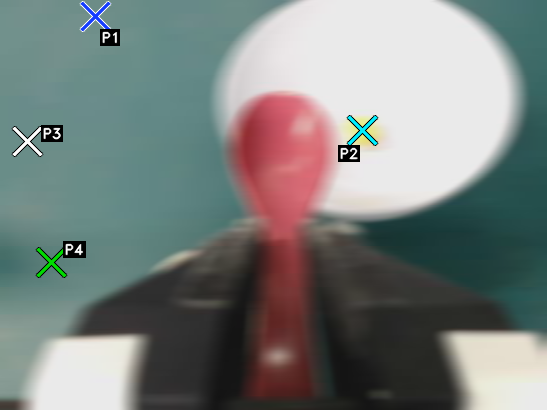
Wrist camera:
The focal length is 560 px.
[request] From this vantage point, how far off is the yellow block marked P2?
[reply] 13.0 inches.
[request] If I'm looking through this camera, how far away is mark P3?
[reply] 15.4 inches.
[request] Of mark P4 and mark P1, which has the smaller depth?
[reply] Mark P4.
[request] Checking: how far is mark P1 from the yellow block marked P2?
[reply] 9.7 inches.
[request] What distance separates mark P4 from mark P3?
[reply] 3.9 inches.
